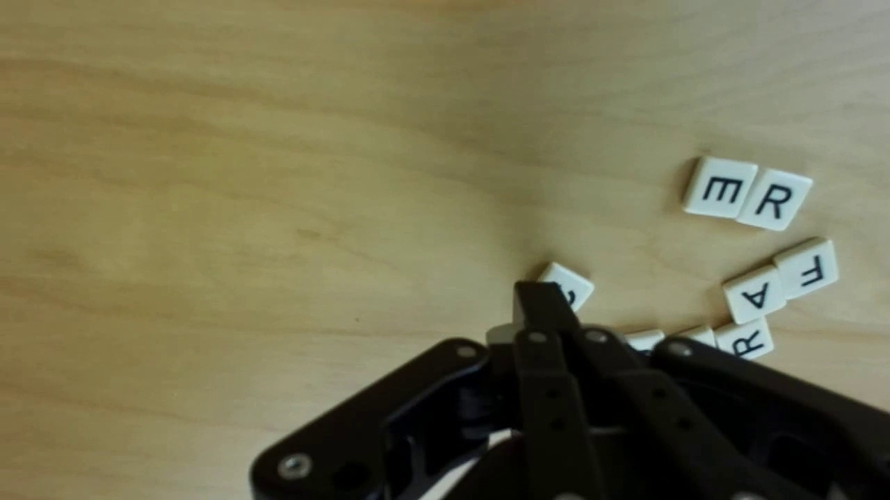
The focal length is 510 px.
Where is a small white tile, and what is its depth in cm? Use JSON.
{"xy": [780, 189], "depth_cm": 16.5}
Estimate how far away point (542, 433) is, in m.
0.086
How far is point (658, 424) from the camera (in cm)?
8.9
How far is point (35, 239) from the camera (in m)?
0.166
